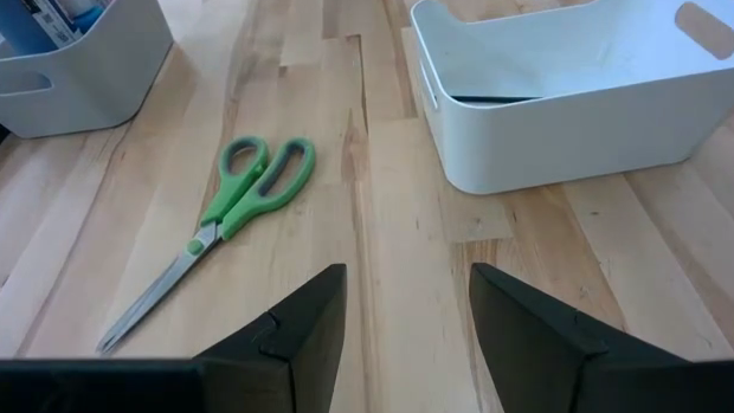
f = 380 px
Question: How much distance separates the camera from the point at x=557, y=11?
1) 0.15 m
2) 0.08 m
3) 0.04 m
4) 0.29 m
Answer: 4

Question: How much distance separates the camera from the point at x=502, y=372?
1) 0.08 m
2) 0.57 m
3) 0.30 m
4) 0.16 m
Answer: 1

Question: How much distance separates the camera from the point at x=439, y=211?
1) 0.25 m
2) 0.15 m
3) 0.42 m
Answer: 1

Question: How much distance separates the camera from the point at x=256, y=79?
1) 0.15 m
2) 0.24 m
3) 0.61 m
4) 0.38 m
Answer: 4

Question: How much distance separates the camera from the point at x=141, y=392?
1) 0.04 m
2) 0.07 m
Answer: 1

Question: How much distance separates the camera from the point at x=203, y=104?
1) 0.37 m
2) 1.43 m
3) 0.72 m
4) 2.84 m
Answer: 1

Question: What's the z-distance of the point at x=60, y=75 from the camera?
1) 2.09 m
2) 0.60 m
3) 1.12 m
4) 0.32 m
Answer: 4

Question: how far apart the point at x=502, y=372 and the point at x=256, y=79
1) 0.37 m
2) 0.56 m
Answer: 1

